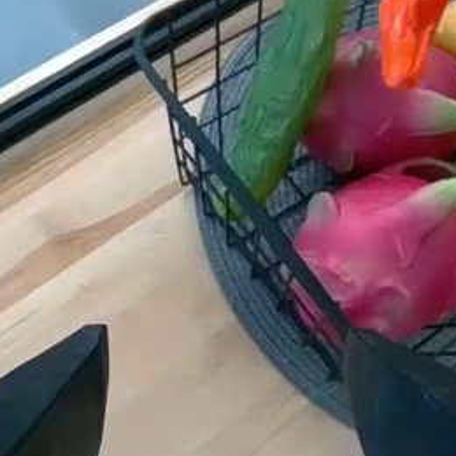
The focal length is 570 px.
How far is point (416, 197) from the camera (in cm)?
27.7
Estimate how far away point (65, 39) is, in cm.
158.1
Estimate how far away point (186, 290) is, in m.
0.360
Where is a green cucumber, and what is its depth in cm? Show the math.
Position in the image: (288, 57)
Endpoints: (262, 48), (327, 75)
Apparent size = sqrt((327 - 262)**2 + (75 - 48)**2) = 70 px
Actual size ~ 3.7 cm
Distance from the camera = focal length * actual size / apparent size = 570 * 3.7 / 70 = 30.1 cm
